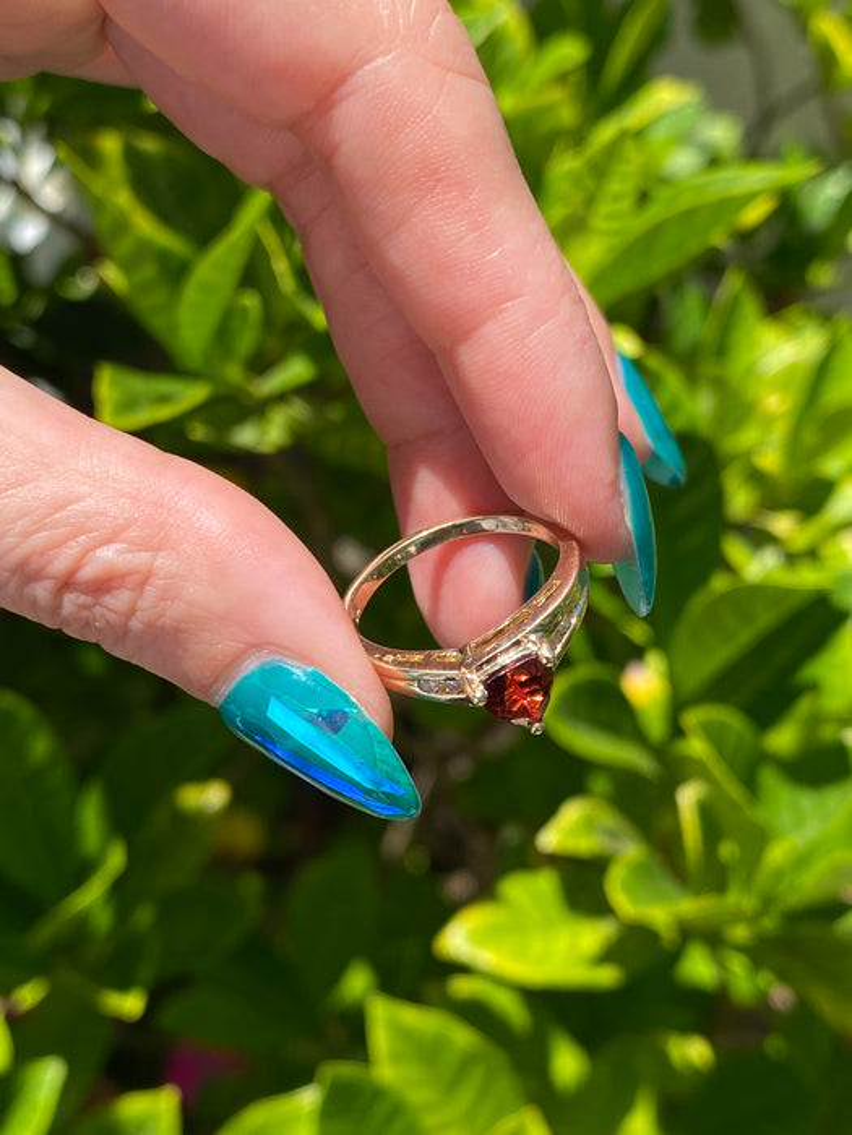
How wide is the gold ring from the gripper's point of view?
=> 20 mm.
